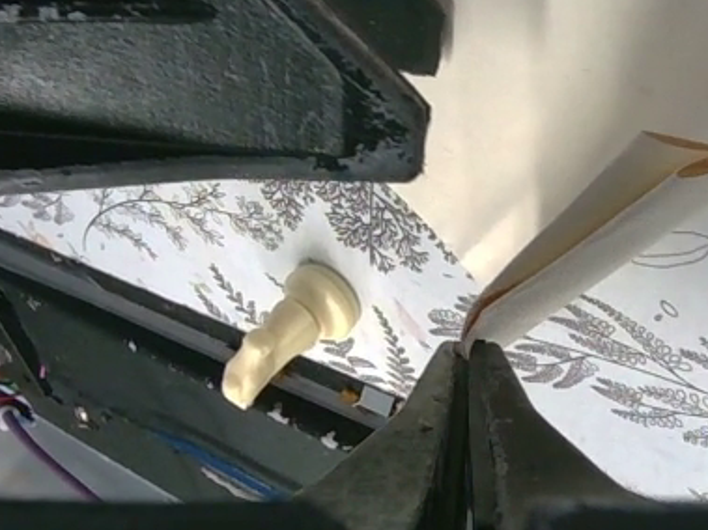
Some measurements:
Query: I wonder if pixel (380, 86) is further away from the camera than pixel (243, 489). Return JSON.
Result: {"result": false}
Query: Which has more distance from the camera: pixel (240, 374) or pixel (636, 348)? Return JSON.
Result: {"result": "pixel (240, 374)"}
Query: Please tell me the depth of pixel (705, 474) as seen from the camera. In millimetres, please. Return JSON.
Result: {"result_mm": 185}
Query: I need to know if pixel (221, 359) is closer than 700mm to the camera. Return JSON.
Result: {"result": true}
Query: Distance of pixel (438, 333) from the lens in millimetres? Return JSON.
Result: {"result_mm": 222}
